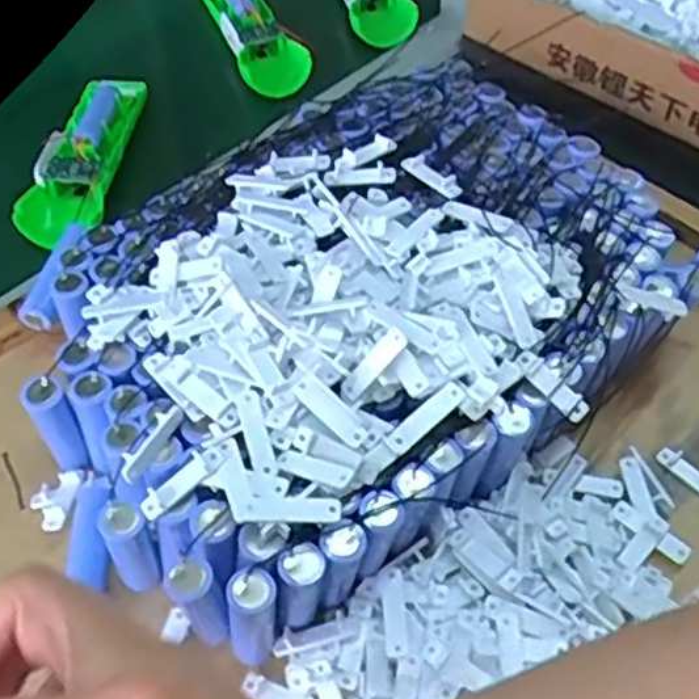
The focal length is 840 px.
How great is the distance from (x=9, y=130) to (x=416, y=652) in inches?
40.96

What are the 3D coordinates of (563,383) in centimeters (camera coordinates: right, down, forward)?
(9.4, 1.5, 37.1)

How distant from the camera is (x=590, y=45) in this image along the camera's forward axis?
56.9cm

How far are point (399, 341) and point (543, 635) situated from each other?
138 millimetres

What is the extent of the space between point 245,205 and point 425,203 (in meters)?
0.096

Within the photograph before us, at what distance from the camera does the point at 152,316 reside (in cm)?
38.5

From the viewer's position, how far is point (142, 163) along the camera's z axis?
1.100 m

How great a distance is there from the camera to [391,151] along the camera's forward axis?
0.460m

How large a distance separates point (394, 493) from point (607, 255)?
179 millimetres

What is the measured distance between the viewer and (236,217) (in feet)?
1.401

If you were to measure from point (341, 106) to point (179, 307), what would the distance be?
0.190 m

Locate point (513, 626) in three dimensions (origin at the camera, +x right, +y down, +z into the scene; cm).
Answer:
(6.8, 11.5, 35.1)

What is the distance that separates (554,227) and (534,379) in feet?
0.336

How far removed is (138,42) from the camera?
1.039m

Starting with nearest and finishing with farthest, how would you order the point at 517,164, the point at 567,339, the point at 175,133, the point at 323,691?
1. the point at 323,691
2. the point at 567,339
3. the point at 517,164
4. the point at 175,133

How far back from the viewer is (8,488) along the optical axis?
414 mm

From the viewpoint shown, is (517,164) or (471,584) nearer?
(471,584)

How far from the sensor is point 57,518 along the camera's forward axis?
1.273 ft

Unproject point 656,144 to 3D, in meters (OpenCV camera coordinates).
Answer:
(0.209, -0.139, 0.574)

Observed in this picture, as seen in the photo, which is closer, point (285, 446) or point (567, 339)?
point (285, 446)

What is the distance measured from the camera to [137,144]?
109.8 cm

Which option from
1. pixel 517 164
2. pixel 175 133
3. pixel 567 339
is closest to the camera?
pixel 567 339

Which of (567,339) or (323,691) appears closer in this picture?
(323,691)
